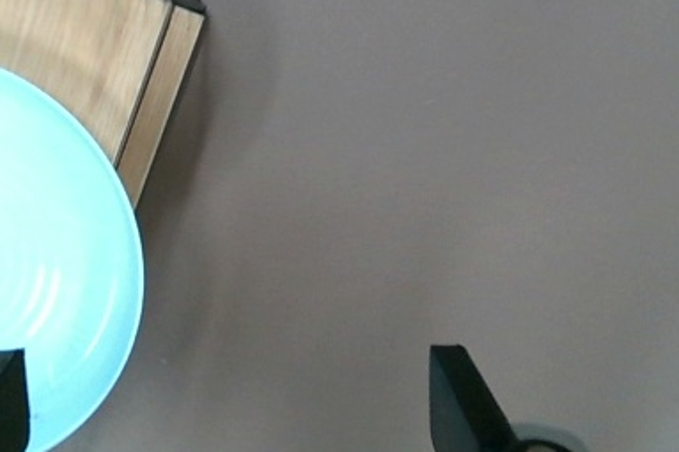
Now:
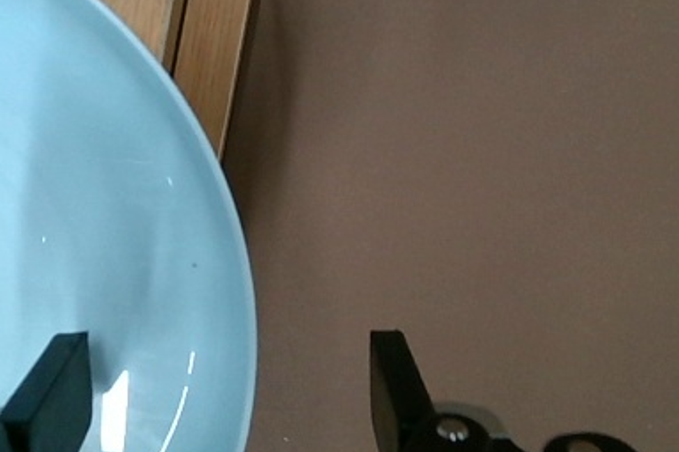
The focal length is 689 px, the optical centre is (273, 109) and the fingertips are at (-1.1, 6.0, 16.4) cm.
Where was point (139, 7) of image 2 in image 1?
[107, 126]
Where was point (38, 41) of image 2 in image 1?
[51, 138]
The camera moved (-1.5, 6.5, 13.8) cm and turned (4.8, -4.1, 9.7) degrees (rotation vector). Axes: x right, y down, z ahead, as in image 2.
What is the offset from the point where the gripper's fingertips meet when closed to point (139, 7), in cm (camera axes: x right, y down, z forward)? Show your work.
In image 1: (107, 126)
Lens distortion: small
Without the rotation = (107, 126) rotated by (-4.8, 4.1, -9.7) degrees = (167, 207)
Disparity in y = 207 - 7 = 200 px
Pixels from centre = 207 - 109 = 98 px
Depth = (focal length * move down - pixels from centre * move ahead) / disparity = (689 * 6.5 - 98 * 13.8) / 200 = (4478.5 - 1352.4) / 200 = 3126.1 / 200 = 15.6 cm
Right of the camera = (x - centre x) * depth / focal length = (139 - 273) * 15.6 / 689 = -3.0 cm
Down from the camera = (y - centre y) * depth / focal length = (7 - 109) * 15.6 / 689 = -2.3 cm
From the fingertips = (right, down, depth) - fingertips = (-3.0, -2.3, 15.6) - (-1.1, 6.0, 16.4) = (-1.9, -8.3, -0.8) cm
If I closed now, would that point be between the fingertips? no
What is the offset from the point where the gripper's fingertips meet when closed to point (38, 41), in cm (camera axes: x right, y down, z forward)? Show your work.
In image 1: (51, 138)
Lens distortion: small
Without the rotation = (51, 138) rotated by (-4.8, 4.1, -9.7) degrees = (115, 227)
Disparity in y = 227 - 41 = 186 px
Pixels from centre = 227 - 109 = 118 px
Depth = (focal length * move down - pixels from centre * move ahead) / disparity = (689 * 6.5 - 118 * 13.8) / 186 = (4478.5 - 1628.4) / 186 = 2850.1 / 186 = 15.3 cm
Right of the camera = (x - centre x) * depth / focal length = (38 - 273) * 15.3 / 689 = -5.2 cm
Down from the camera = (y - centre y) * depth / focal length = (41 - 109) * 15.3 / 689 = -1.5 cm
From the fingertips = (right, down, depth) - fingertips = (-5.2, -1.5, 15.3) - (-1.1, 6.0, 16.4) = (-4.1, -7.5, -1.1) cm
If I closed now, would that point be between the fingertips? no
